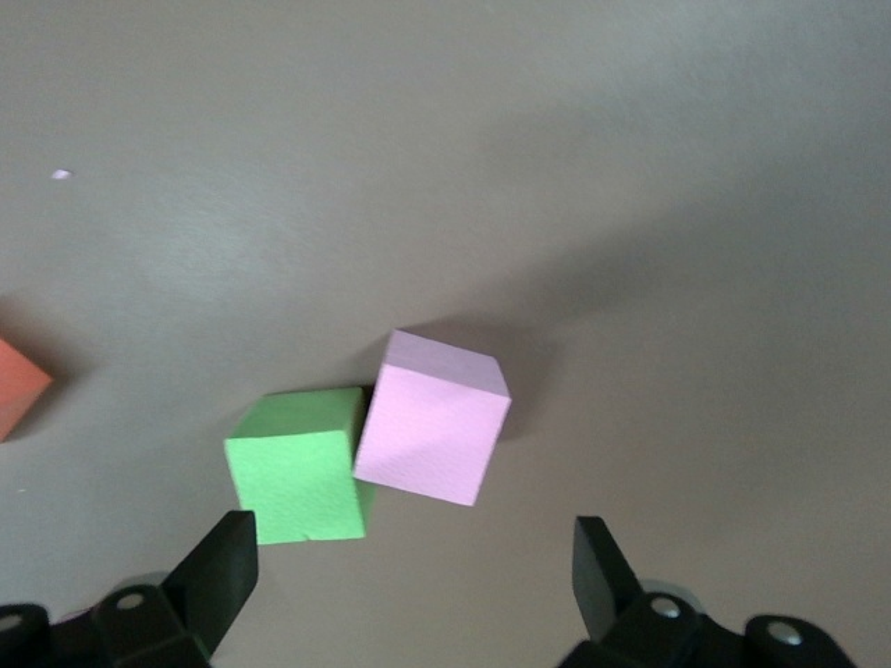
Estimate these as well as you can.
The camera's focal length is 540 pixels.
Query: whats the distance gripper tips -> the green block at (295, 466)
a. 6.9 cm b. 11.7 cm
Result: b. 11.7 cm
